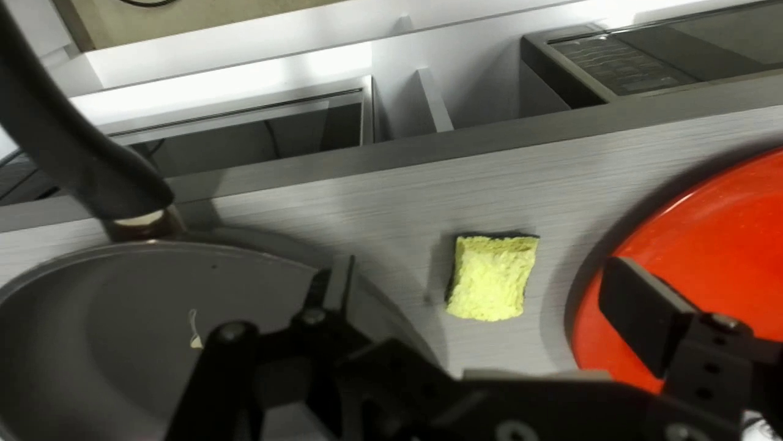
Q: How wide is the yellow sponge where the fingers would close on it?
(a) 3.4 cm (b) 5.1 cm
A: (b) 5.1 cm
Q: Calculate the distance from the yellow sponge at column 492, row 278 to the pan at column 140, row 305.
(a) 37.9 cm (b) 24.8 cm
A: (b) 24.8 cm
